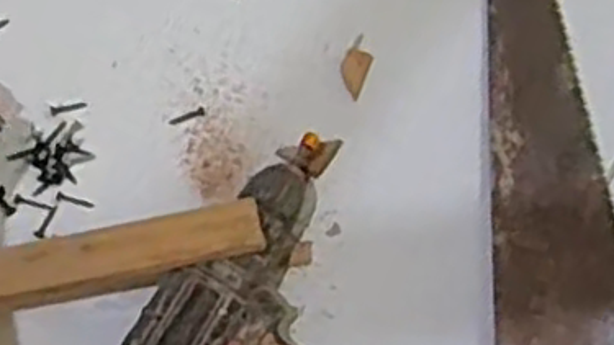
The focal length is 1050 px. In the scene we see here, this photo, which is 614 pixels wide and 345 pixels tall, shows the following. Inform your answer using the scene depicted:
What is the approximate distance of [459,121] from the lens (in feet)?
2.197

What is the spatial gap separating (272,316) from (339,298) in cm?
5.4

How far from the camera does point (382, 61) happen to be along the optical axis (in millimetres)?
688

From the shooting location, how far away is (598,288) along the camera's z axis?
0.633 metres

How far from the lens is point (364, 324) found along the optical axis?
62.1 centimetres

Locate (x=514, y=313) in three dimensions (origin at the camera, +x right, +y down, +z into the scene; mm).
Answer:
(120, 82, 619)

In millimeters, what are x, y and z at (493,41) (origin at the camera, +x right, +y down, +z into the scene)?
(119, -84, 695)

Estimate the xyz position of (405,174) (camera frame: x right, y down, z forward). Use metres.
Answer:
(0.060, 0.001, 0.657)

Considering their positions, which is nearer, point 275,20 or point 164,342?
point 164,342

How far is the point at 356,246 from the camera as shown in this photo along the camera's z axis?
64.0 cm

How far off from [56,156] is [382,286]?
0.218 meters

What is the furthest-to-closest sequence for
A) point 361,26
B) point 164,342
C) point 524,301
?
point 361,26 > point 524,301 > point 164,342

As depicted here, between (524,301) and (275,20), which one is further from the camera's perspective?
(275,20)

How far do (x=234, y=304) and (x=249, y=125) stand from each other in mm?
141

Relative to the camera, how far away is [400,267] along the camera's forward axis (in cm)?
63.4

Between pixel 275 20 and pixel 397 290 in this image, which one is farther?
pixel 275 20

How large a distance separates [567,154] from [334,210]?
0.147m

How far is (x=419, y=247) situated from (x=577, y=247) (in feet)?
0.303

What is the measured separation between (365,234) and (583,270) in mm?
129

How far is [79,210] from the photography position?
63.8 cm

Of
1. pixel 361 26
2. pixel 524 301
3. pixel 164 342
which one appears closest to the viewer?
pixel 164 342

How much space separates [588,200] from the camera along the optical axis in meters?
0.657

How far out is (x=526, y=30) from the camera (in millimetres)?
698
